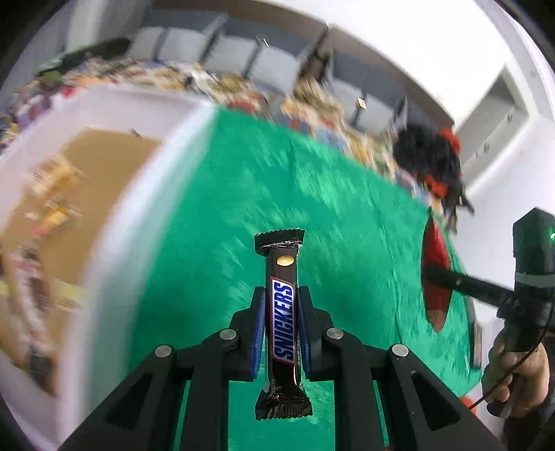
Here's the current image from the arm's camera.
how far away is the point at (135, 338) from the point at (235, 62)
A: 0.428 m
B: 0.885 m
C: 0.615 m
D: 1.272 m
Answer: D
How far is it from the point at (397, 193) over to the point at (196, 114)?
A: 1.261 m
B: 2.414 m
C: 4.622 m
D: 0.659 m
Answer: D
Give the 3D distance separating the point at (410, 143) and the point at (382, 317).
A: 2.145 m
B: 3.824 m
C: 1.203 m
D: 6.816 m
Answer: C
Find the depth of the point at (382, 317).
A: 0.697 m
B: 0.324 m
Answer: B
